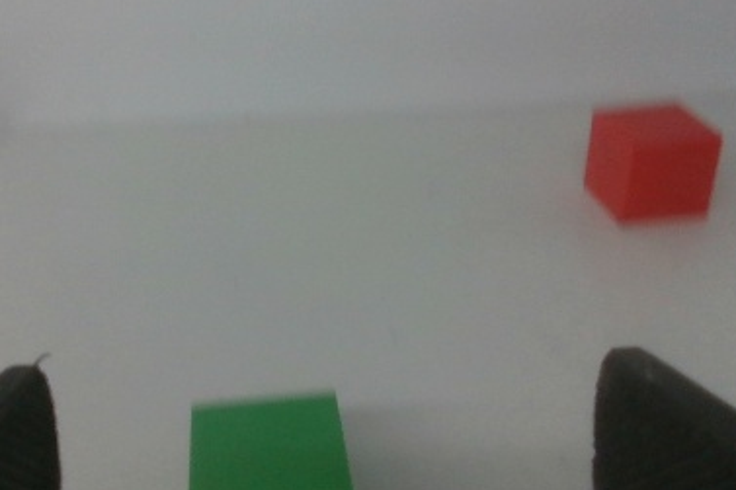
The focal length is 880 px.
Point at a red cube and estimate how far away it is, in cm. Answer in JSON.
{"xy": [653, 163], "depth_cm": 46.7}
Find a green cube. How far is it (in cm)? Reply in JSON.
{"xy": [272, 469], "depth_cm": 27.0}
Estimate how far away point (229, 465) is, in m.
0.27
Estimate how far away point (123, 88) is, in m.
0.64
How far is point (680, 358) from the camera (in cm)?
39.0
